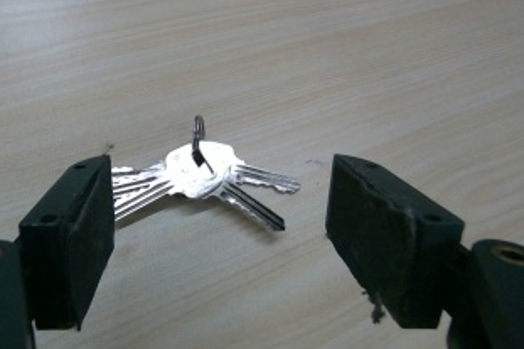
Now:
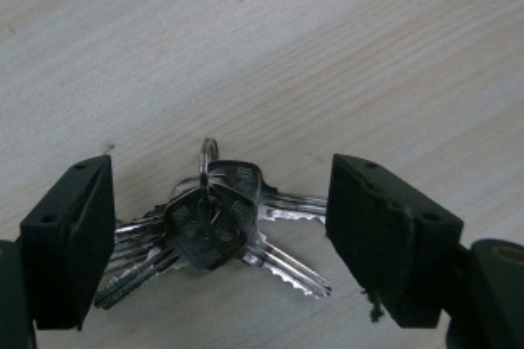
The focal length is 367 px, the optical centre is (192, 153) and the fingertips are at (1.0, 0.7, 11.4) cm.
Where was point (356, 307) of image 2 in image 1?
[312, 253]
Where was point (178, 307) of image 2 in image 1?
[167, 237]
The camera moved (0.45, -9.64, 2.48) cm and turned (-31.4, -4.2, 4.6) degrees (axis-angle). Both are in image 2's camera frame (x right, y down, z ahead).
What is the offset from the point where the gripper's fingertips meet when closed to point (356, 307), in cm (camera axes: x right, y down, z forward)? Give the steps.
Match in image 1: (312, 253)
Lens distortion: small
With the camera's turn undone = (312, 253) rotated by (31.4, 4.2, -4.6) degrees = (344, 35)
Parallax in y = 35 - 307 = -272 px
Pixels from centre = 35 - 153 = -118 px
Depth = (focal length * move down - pixels from centre * move ahead) / parallax = (367 * (-9.64) - (-118) * 2.48) / (-272) = (-3537.88 - (-292.64)) / (-272) = -3245.24 / (-272) = 11.9 cm
Right of the camera = (x - centre x) * depth / focal length = (356 - 192) * 11.9 / 367 = 5.3 cm
Down from the camera = (y - centre y) * depth / focal length = (307 - 153) * 11.9 / 367 = 5.0 cm
From the fingertips = (right, down, depth) - fingertips = (5.3, 5.0, 11.9) - (1.0, 0.7, 11.4) = (4.3, 4.3, 0.5) cm
Between the fingers? no
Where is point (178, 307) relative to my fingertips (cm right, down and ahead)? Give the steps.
Match in image 1: (167, 237)
Lens distortion: small
With the camera's turn undone = (167, 237) rotated by (31.4, 4.2, -4.6) degrees = (193, 31)
Parallax in y = 31 - 307 = -276 px
Pixels from centre = 31 - 153 = -122 px
Depth = (focal length * move down - pixels from centre * move ahead) / parallax = (367 * (-9.64) - (-122) * 2.48) / (-276) = (-3537.88 - (-302.56)) / (-276) = -3235.32 / (-276) = 11.7 cm
Right of the camera = (x - centre x) * depth / focal length = (178 - 192) * 11.7 / 367 = -0.4 cm
Down from the camera = (y - centre y) * depth / focal length = (307 - 153) * 11.7 / 367 = 4.9 cm
From the fingertips = (right, down, depth) - fingertips = (-0.4, 4.9, 11.7) - (1.0, 0.7, 11.4) = (-1.4, 4.2, 0.3) cm
Between the fingers? no
